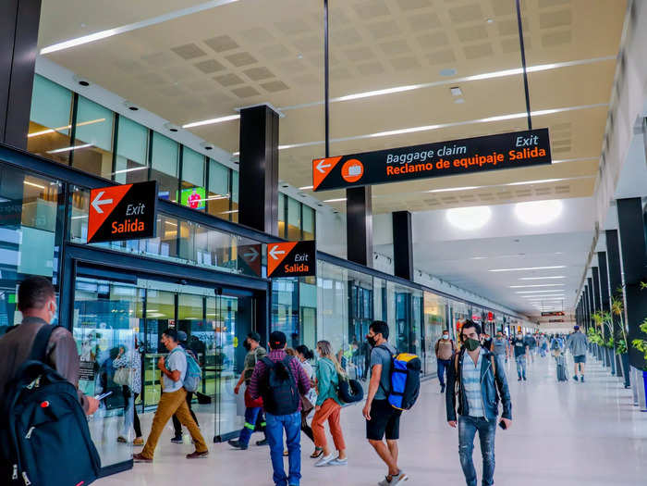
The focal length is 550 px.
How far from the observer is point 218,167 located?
13.0 meters

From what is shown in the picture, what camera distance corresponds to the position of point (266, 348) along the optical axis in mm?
8766

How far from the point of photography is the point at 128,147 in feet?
34.4

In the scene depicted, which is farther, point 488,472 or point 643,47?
point 643,47

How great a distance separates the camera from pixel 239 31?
7.38 metres

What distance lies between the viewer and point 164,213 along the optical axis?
23.3 ft

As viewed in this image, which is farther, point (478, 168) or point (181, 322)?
point (181, 322)

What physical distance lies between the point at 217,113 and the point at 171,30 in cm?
279

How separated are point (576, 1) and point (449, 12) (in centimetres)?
153

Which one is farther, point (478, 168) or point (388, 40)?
point (388, 40)

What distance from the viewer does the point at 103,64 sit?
8227 mm

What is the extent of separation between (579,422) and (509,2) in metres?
6.52

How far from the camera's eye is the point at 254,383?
507 cm

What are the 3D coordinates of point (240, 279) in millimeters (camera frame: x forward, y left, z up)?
(8578, 1292, -563)

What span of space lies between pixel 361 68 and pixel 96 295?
16.6 ft

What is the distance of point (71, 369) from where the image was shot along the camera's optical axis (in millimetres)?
2275

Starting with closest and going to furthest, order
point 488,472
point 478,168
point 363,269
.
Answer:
point 488,472 < point 478,168 < point 363,269

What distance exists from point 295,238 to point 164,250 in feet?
30.7

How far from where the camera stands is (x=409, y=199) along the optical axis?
632 inches

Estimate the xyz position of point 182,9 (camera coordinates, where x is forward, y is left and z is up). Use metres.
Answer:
(6.89, 1.77, 2.92)

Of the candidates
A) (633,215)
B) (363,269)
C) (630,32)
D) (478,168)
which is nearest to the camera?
(478,168)

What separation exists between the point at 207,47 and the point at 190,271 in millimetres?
3187

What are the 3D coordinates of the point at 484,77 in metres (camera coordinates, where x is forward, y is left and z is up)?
(8.79, -2.58, 2.65)
